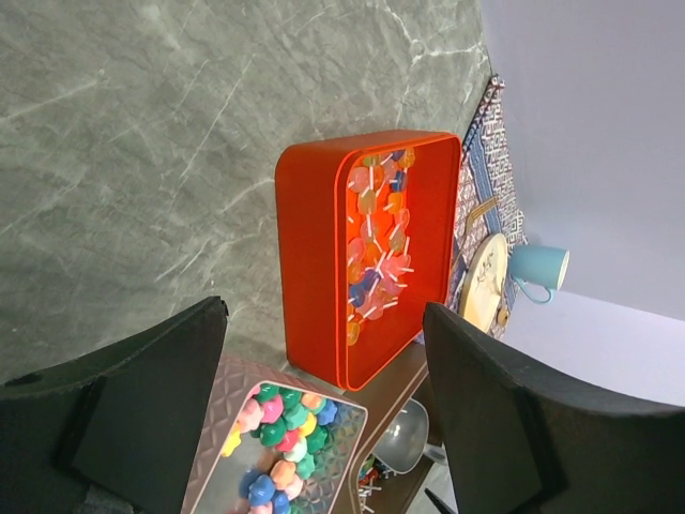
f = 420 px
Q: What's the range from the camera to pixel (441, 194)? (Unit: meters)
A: roughly 0.412 m
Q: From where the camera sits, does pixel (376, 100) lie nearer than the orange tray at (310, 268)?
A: nope
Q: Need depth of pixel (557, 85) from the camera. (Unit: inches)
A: roughly 22.1 in
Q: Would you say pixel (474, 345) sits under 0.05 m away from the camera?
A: nope
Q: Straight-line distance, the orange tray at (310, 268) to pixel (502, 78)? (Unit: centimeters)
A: roughly 46.5 cm
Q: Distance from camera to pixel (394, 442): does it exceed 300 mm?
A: yep
